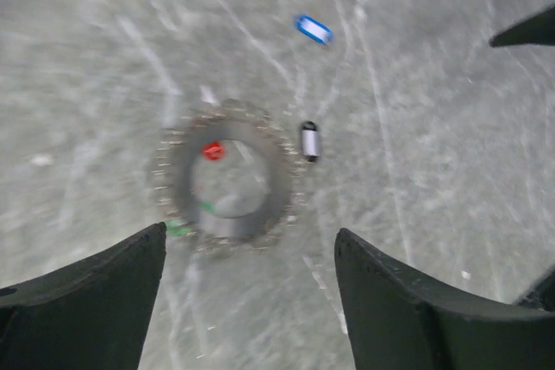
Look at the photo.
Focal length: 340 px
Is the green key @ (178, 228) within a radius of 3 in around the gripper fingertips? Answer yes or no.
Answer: No
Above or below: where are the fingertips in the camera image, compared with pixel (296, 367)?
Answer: Above
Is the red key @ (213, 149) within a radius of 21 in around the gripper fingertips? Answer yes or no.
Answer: Yes
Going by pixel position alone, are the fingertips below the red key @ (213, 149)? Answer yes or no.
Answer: Yes
